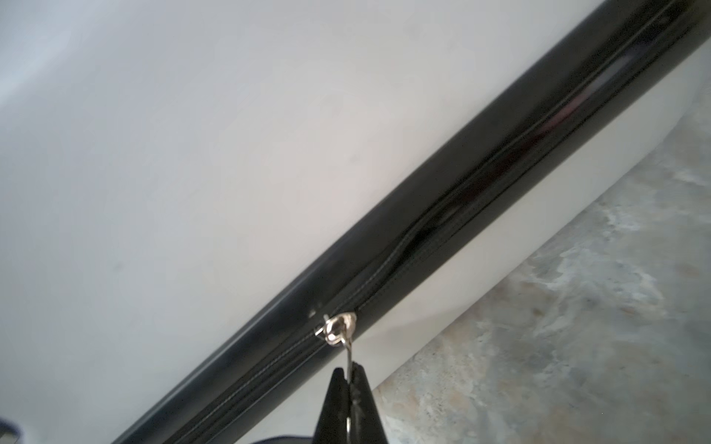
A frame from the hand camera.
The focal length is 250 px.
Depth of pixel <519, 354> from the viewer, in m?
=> 0.154 m
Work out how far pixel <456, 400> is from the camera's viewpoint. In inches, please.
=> 6.2 in
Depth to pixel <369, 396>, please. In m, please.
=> 0.077 m
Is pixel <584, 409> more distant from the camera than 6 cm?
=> Yes
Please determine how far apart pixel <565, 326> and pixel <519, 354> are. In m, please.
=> 0.031 m
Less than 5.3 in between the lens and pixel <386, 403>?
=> No
